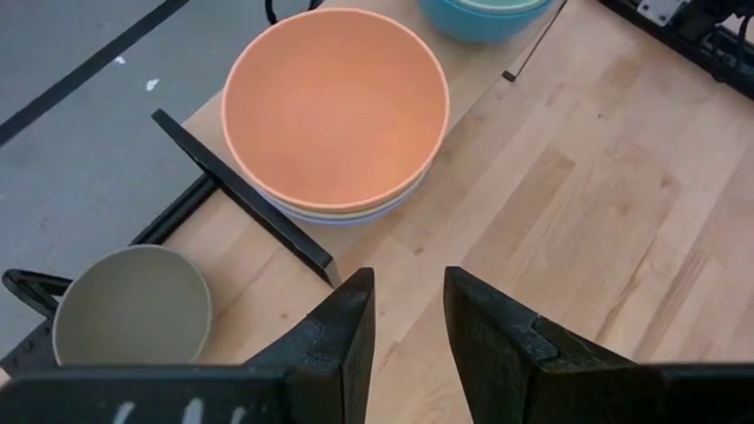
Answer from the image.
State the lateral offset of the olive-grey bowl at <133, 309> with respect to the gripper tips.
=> Left by 28.8 cm.
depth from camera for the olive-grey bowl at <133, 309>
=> 42.4 cm.
